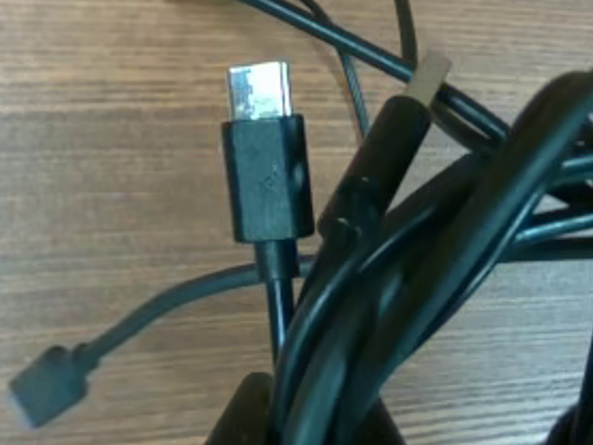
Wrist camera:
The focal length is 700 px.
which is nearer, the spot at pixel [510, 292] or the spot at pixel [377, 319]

The spot at pixel [377, 319].

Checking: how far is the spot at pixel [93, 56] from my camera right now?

25.1 centimeters.

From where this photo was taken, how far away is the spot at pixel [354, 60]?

27.5 centimeters.

